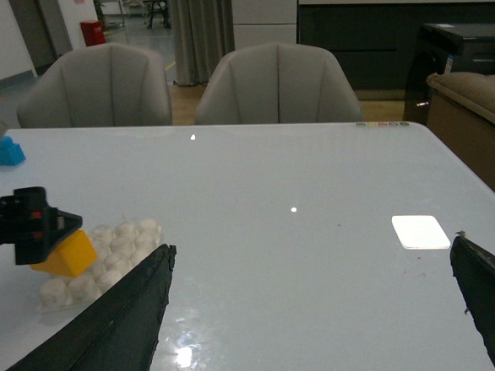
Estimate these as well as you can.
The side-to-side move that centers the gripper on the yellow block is 8.7 inches left.
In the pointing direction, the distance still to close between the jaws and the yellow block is 7.5 inches.
